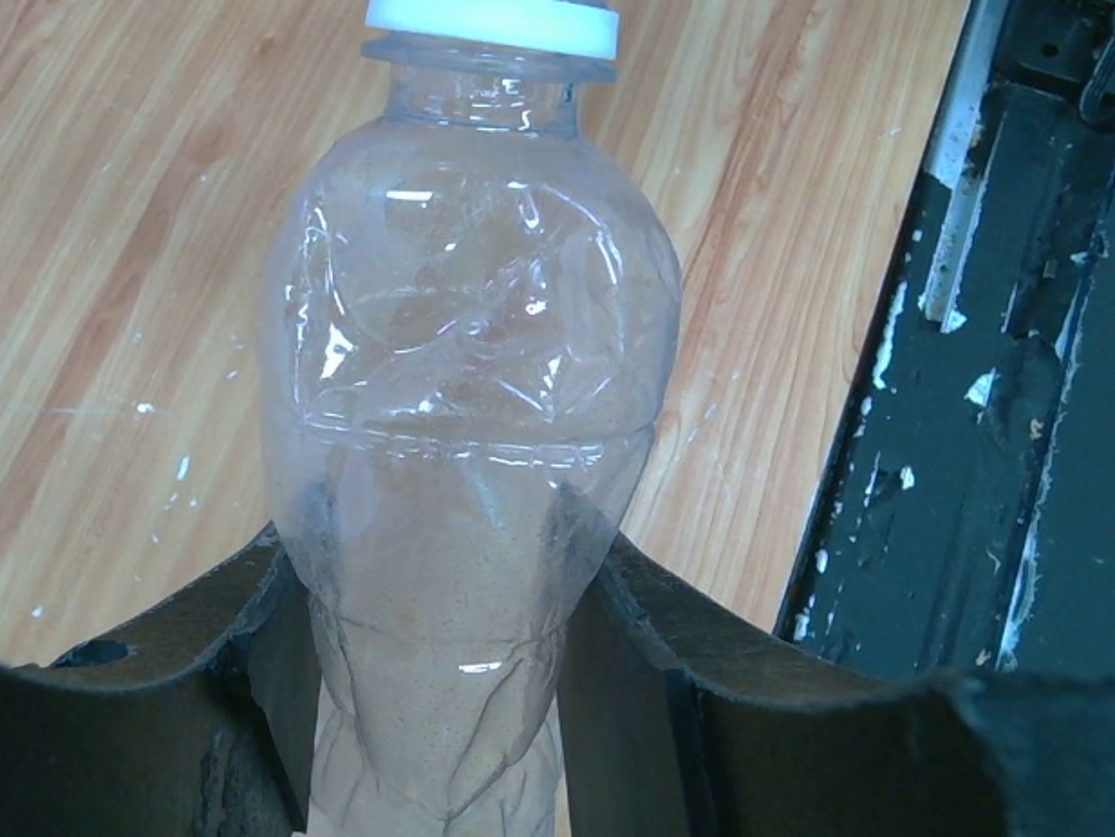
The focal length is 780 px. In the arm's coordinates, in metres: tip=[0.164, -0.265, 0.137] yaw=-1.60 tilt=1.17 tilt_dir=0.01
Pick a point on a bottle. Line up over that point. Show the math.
Bottle: pixel (468, 331)
Going straight down, the gripper lands at: (445, 502)
Error right in the image ≈ 0.008 m
Error up in the image ≈ 0.009 m
Image right, in the arm's axes = (cos(yaw), sin(yaw)) = (cos(-1.60), sin(-1.60)) = (-0.029, -1.000)
Image up, in the arm's axes = (-sin(yaw), cos(yaw)) = (1.000, -0.029)
Move = error right × image right + error up × image up = 0.008 × (-0.029, -1.000) + 0.009 × (1.000, -0.029) = (0.009, -0.008) m
Target = tip + move = (0.164, -0.265) + (0.009, -0.008) = (0.173, -0.273) m
Length of the move = √(0.009² + (-0.008)²) = 0.012 m
Lined up to begin with (within 0.02 m)? 0.012 < 0.02, so yes
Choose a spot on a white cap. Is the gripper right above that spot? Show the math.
White cap: pixel (485, 15)
Going straight down, the gripper lands at: (445, 502)
Error right in the image ≈ 0.010 m
Error up in the image ≈ 0.041 m
Image right, in the arm's axes = (cos(yaw), sin(yaw)) = (cos(-1.60), sin(-1.60)) = (-0.029, -1.000)
Image up, in the arm's axes = (-sin(yaw), cos(yaw)) = (1.000, -0.029)
Move = error right × image right + error up × image up = 0.010 × (-0.029, -1.000) + 0.041 × (1.000, -0.029) = (0.041, -0.011) m
Target = tip + move = (0.164, -0.265) + (0.041, -0.011) = (0.205, -0.276) m
Length of the move = √(0.041² + (-0.011)²) = 0.042 m
Lined up (within 0.02 m)? 0.042 ≥ 0.02, so no
